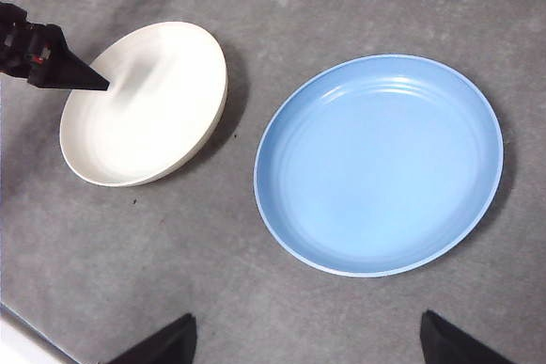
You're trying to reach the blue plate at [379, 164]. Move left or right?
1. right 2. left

1

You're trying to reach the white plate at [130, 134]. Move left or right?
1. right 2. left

2

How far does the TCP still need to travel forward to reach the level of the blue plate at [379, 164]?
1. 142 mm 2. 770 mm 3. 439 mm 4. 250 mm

4

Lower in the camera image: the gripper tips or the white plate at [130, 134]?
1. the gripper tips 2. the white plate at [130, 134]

1

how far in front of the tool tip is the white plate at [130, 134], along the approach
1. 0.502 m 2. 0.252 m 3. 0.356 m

3

